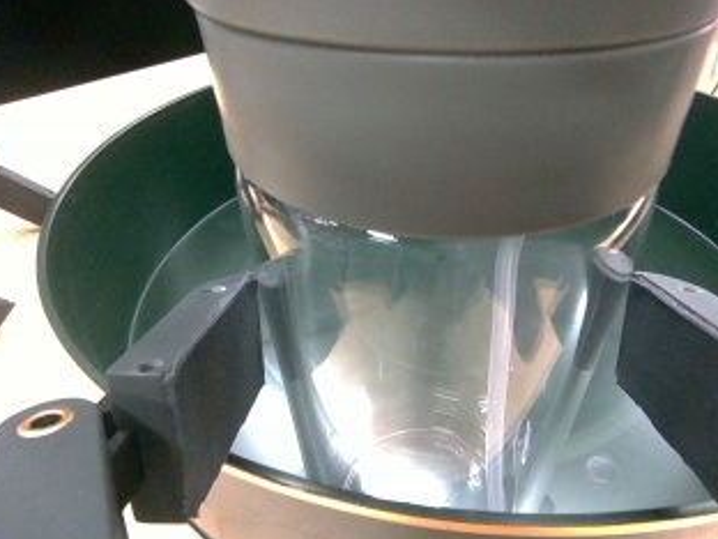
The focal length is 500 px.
1. Say the depth of the surface at (5,233).
328mm, roughly.
2. What's the depth to the surface at (689,401)?
72mm or so.
3. Work out how far the surface at (657,247) is from the camera's viewpoint.
244mm from the camera.
4. Identify whichever of the surface at (242,323) and the surface at (705,132) lies farther from the camera.
The farther one is the surface at (705,132).
5. Do you think the surface at (617,459) or the surface at (350,514) is closer to the camera?
That's the surface at (350,514).
